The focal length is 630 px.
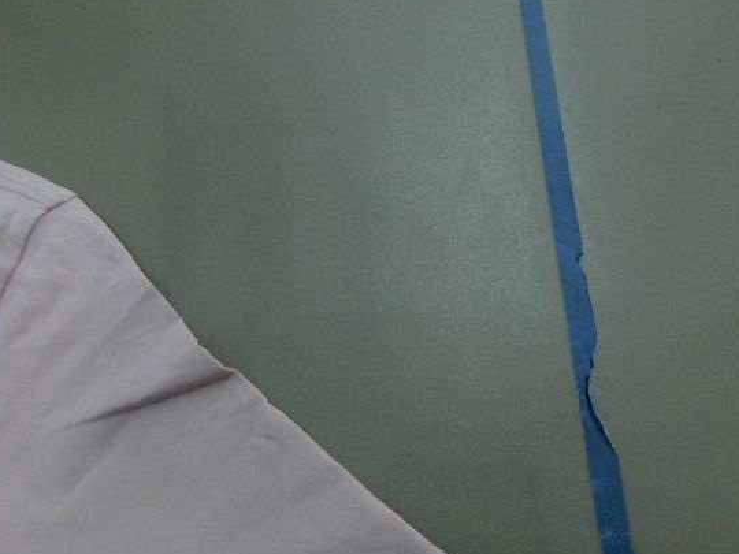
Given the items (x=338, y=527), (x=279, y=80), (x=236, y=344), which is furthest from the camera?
(x=279, y=80)

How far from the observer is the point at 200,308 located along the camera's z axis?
0.24 m

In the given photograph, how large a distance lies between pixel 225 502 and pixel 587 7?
26.1 centimetres

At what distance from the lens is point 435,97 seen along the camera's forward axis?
0.28 m

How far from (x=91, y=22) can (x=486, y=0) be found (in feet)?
0.63

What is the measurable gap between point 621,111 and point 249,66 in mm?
165

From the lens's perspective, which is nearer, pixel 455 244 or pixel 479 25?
pixel 455 244

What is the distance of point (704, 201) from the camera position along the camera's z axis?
24.8 centimetres

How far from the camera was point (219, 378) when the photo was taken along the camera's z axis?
0.760ft

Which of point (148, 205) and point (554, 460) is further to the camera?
point (148, 205)

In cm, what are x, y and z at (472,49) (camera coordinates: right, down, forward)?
(4.7, -10.3, 28.4)

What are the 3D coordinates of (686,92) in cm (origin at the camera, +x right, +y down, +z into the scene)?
(13.5, -7.9, 26.9)

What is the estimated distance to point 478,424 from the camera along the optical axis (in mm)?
220

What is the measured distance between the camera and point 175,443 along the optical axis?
0.22 m

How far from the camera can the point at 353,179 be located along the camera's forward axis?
26.1 cm

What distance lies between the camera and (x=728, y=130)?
0.854ft

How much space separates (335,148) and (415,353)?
0.10 metres

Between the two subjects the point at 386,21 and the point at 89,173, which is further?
the point at 386,21

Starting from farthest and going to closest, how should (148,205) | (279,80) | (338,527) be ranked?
(279,80) > (148,205) > (338,527)

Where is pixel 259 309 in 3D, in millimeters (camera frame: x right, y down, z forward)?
(-42, 13, 241)

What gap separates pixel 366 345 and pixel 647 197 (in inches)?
4.95

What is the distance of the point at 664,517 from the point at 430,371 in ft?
0.29

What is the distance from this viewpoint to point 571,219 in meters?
0.25
